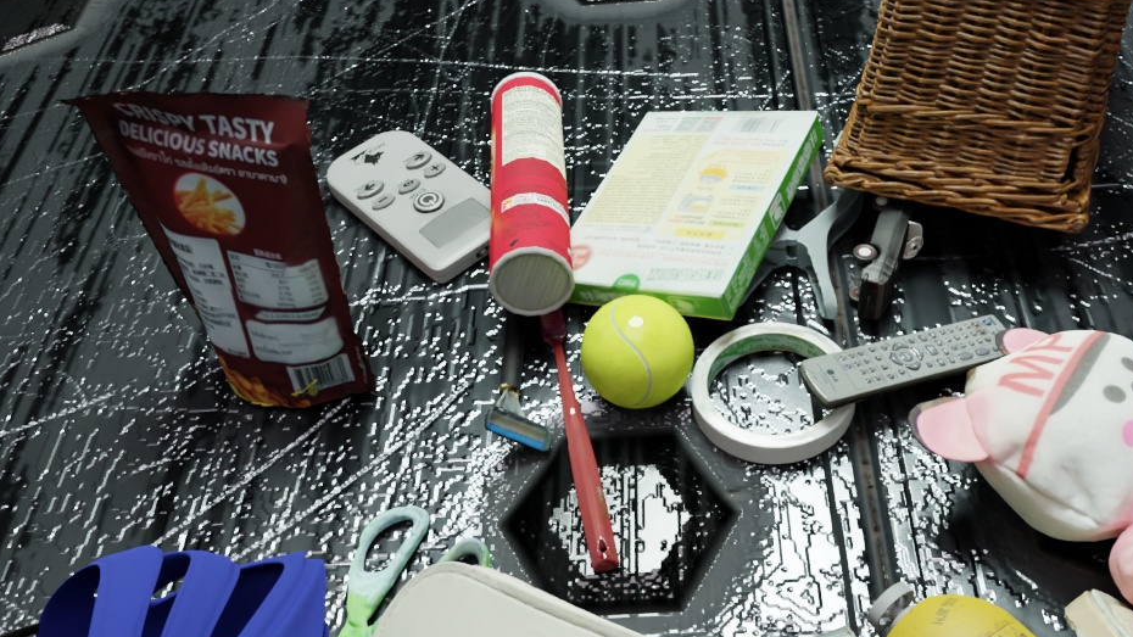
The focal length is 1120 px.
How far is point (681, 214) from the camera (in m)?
0.71
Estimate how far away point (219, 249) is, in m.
0.58
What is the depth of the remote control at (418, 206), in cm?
78.1
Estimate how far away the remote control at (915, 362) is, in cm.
63.9
